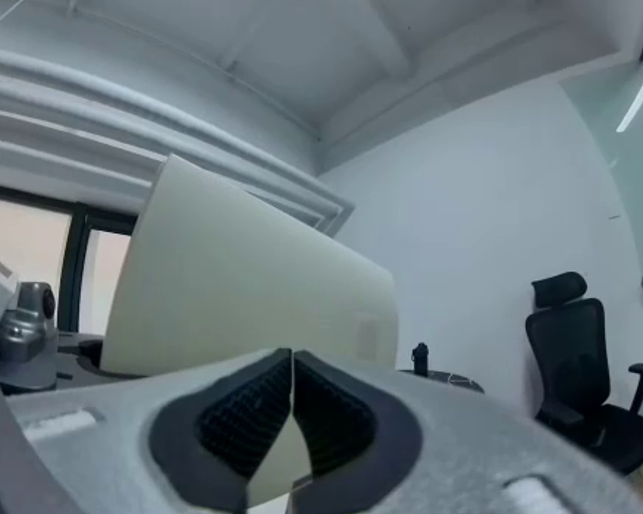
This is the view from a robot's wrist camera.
Q: What's the camera's distance to pixel column 408, row 93? Give it in feet. Leave out the unit.
A: 5.9
Q: How far away from the viewer does pixel column 90, row 162 sit? Give it in feet. Leave out the unit.
A: 2.4
Q: Of pixel column 107, row 109 and pixel column 295, row 153, which one is farther from the camera?
A: pixel column 295, row 153
Q: How far is pixel column 386, row 188 from me, looking through this camera? Give it in feet. Leave out the unit.
A: 6.2
Q: Quick one: depth of pixel column 386, row 97? Give it in feet. Leave out the unit.
A: 6.4
Q: Tell me the distance between the camera and pixel column 369, row 218. Give it in feet. Leave out the unit.
A: 6.4
Q: Any idea how far pixel column 295, row 153 is from pixel column 386, row 188? Give it in feet. Leave out the unit.
A: 3.5
